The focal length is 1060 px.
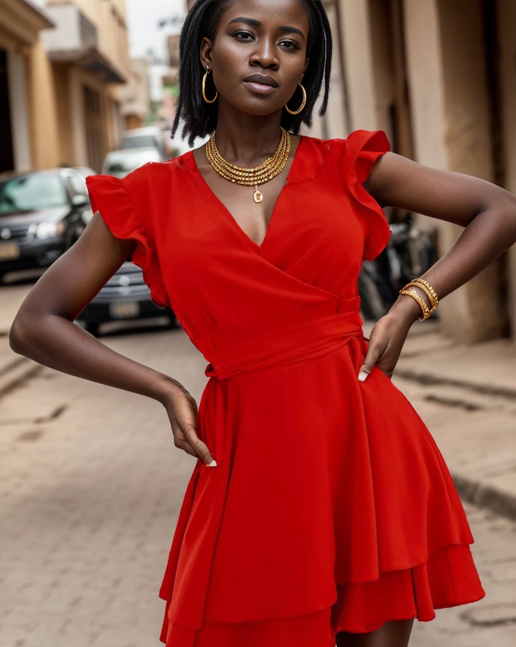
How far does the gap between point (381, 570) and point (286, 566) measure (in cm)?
20

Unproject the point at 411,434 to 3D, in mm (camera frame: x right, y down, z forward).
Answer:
(328, 236, 2258)

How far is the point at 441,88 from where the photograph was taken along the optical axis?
30.8 feet

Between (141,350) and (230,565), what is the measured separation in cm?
954

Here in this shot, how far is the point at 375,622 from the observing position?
2197mm

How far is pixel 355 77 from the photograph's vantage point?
42.6 feet

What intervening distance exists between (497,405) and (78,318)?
730 centimetres

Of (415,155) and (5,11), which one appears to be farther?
(5,11)

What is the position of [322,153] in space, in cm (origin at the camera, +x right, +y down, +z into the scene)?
(14, -37, 232)

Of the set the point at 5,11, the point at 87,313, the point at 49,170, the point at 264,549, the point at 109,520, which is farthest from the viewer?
the point at 5,11

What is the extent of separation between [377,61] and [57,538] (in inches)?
317

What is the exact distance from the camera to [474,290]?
928 cm

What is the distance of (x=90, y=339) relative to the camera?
223cm

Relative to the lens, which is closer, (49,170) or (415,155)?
(415,155)

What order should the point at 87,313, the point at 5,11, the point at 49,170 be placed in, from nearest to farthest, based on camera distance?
the point at 87,313 < the point at 49,170 < the point at 5,11

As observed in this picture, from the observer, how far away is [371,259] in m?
2.34

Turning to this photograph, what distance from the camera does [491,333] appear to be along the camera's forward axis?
939cm

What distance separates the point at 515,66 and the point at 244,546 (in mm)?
7452

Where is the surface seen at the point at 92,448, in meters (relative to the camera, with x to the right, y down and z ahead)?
(-1.14, 0.86, 7.30)

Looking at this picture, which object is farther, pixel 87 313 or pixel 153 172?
pixel 87 313

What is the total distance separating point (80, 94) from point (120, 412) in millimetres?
26816

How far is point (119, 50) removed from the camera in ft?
145

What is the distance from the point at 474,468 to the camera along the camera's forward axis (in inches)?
219
